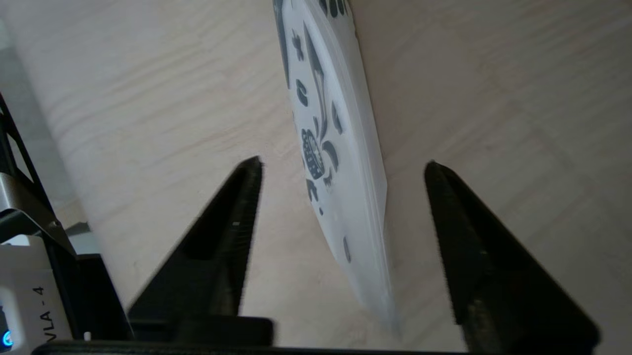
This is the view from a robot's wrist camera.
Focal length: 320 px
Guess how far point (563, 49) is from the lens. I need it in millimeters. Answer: Around 185 millimetres.
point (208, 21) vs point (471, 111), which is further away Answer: Point (208, 21).
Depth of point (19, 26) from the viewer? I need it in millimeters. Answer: Around 243 millimetres.
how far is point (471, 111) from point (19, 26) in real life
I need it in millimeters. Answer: Around 334 millimetres.
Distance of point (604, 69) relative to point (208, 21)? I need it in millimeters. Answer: Around 249 millimetres.
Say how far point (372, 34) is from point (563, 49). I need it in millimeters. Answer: Around 112 millimetres.
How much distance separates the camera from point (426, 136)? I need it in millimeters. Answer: Around 186 millimetres.
